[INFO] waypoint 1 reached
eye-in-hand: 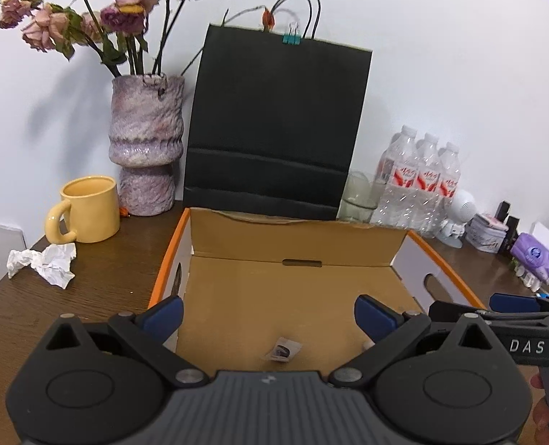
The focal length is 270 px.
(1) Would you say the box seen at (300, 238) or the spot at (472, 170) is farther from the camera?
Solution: spot at (472, 170)
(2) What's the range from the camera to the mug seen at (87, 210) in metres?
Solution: 0.315
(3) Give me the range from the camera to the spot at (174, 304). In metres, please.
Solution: 0.123
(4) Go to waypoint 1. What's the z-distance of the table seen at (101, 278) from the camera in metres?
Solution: 0.281
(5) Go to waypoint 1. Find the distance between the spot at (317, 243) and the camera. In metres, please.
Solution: 0.375
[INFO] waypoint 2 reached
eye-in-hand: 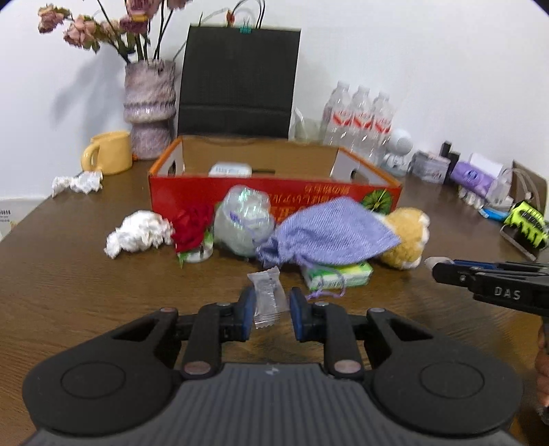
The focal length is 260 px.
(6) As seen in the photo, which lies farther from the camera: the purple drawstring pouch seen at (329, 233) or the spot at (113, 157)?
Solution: spot at (113, 157)
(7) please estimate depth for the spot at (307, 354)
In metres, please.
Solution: 0.178
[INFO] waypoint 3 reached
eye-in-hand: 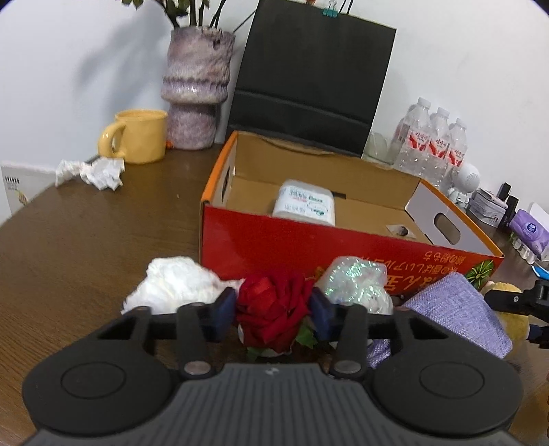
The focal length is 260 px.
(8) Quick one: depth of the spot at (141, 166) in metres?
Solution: 0.369
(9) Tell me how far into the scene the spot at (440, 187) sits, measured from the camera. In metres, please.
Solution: 0.563
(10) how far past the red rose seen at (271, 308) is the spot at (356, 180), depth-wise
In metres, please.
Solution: 0.258
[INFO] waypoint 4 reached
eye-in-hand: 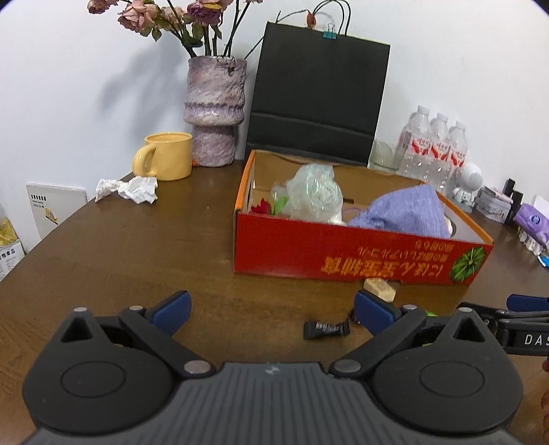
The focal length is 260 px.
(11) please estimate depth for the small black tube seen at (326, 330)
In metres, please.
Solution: 0.202
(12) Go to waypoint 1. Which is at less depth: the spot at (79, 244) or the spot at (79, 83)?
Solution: spot at (79, 244)
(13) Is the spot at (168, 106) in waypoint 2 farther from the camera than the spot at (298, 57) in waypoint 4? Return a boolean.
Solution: true
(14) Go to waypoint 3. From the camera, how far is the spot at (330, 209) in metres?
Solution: 0.261
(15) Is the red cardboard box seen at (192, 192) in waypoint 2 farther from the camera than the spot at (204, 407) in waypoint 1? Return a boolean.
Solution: true
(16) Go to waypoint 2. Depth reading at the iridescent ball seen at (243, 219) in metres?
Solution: 0.239
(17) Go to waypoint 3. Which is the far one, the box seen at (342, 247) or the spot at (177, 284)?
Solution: box seen at (342, 247)
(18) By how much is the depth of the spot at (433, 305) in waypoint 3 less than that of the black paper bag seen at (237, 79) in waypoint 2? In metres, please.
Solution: 0.337
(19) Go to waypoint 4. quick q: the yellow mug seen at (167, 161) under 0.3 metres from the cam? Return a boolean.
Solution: false
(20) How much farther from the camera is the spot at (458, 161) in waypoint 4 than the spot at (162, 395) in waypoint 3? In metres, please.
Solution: 0.480
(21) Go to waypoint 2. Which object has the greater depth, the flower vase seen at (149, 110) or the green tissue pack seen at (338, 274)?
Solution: flower vase
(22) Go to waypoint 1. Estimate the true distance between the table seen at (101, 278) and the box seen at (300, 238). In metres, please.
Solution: 0.269
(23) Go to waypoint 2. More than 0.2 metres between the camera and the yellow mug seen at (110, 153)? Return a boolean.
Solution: true
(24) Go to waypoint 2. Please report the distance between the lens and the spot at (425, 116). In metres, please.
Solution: 0.670
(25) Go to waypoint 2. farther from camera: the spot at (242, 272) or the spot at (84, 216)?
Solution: spot at (84, 216)
